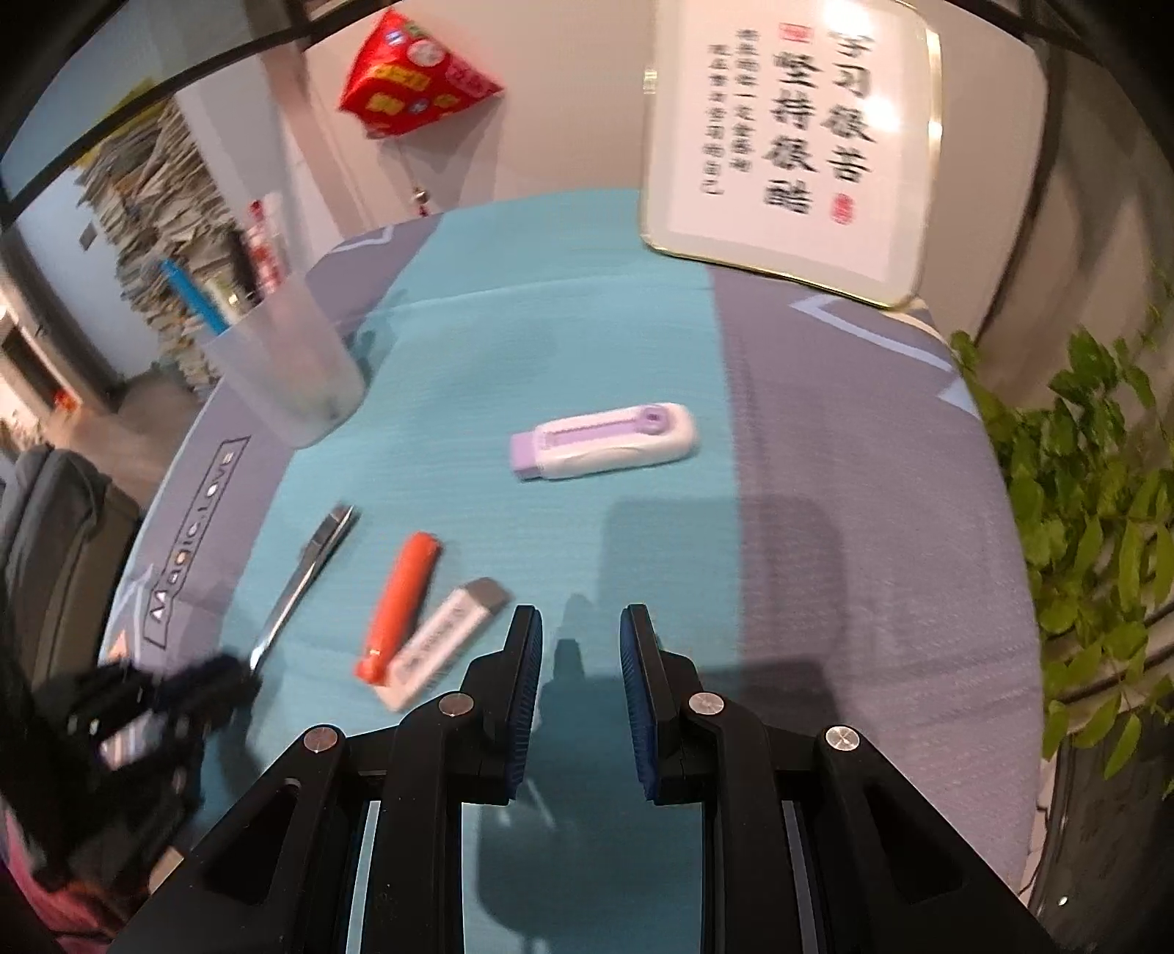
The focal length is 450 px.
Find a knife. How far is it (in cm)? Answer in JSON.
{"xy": [309, 573], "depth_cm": 18.9}
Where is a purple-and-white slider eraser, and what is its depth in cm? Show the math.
Location: (606, 441)
Opposite edges: (510, 457), (696, 427)
Size in pixels = sqrt((696 - 510)^2 + (457 - 427)^2) = 188 px
True size ≈ 8.0 cm
Distance = focal length * true size / size in pixels = 450 * 8.0 / 188 = 19.1 cm
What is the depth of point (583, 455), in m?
0.187
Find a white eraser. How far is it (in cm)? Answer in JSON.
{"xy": [448, 632], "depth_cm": 15.8}
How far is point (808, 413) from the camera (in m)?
0.195
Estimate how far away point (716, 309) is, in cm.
24.2
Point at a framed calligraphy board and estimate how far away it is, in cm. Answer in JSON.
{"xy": [786, 140], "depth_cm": 19.4}
